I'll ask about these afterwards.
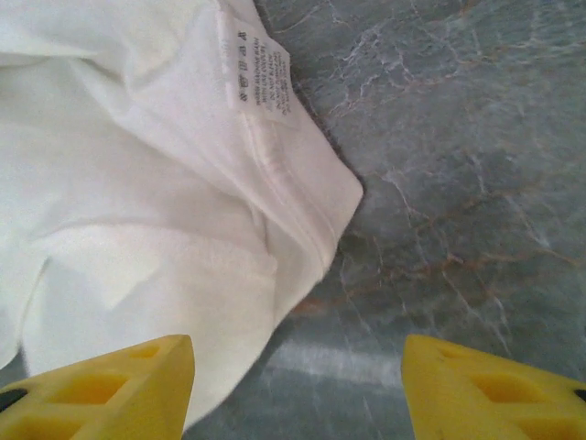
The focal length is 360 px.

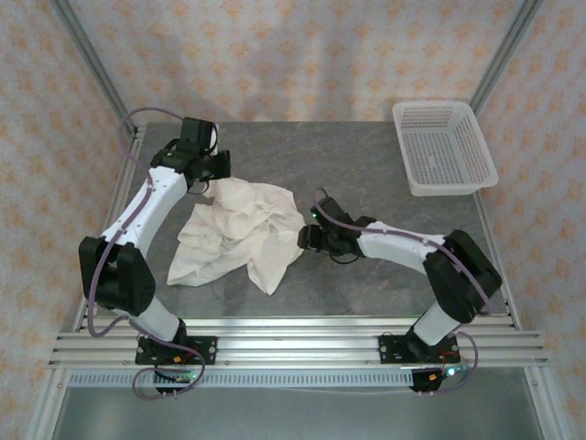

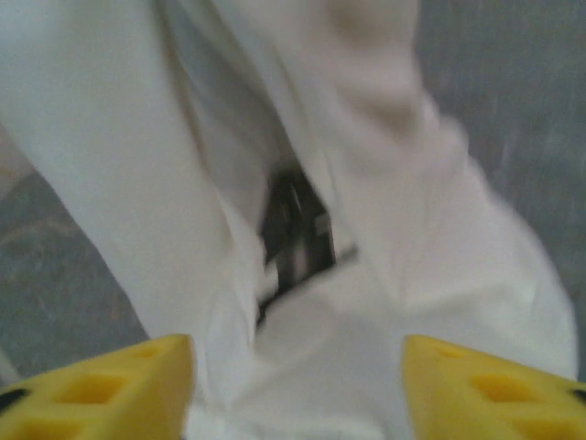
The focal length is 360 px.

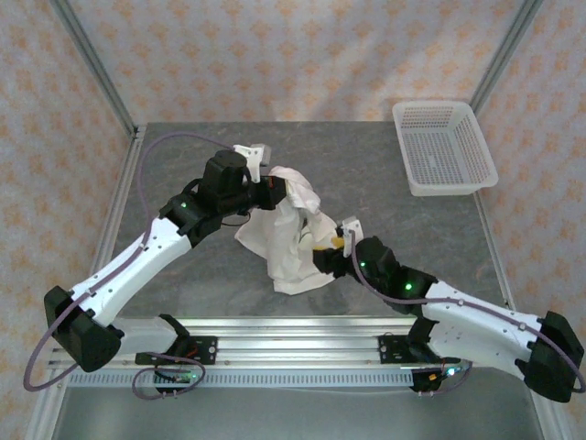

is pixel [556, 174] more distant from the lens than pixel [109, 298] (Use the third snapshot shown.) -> no
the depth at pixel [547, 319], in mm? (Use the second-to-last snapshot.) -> The depth of pixel [547, 319] is 201 mm.
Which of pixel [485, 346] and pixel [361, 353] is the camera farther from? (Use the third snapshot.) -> Of pixel [485, 346] and pixel [361, 353], the one farther from the camera is pixel [361, 353].
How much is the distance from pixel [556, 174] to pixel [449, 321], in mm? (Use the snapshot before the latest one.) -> The real-world distance between pixel [556, 174] and pixel [449, 321] is approximately 163 mm.
